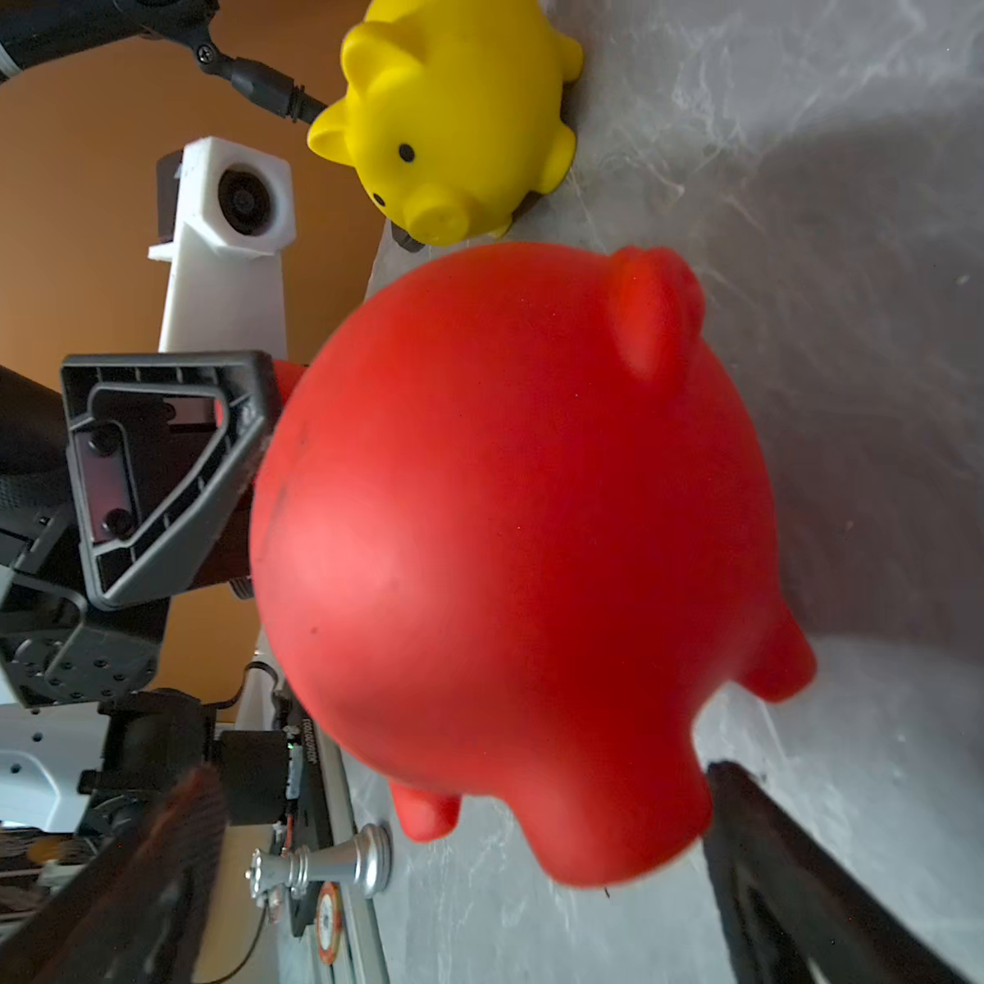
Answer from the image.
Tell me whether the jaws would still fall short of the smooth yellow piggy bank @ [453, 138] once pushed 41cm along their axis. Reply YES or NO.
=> NO
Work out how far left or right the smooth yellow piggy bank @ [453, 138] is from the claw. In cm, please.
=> left by 0.5
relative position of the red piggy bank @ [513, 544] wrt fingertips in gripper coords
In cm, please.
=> right by 0.6, then up by 4.8, then back by 0.1
